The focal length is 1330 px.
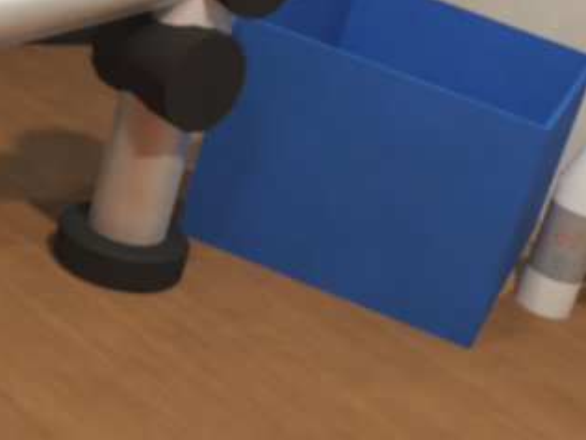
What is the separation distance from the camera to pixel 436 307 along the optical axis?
3.994ft

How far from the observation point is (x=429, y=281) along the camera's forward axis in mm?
1213

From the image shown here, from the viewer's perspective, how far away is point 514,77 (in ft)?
5.03

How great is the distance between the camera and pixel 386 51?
1.57 meters

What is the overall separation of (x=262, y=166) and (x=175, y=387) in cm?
28.8

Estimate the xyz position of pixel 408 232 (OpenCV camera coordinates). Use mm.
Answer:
(105, 12, 1206)

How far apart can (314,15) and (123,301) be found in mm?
455

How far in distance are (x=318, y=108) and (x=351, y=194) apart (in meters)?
0.08

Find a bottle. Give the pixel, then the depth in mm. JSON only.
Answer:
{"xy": [575, 216], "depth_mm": 1303}

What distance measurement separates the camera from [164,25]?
1081 mm

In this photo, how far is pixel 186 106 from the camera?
108.5cm

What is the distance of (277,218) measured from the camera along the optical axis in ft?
4.08

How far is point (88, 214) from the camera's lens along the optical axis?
1.18 metres

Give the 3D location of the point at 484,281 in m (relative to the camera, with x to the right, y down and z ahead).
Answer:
(0.173, 0.055, 1.196)
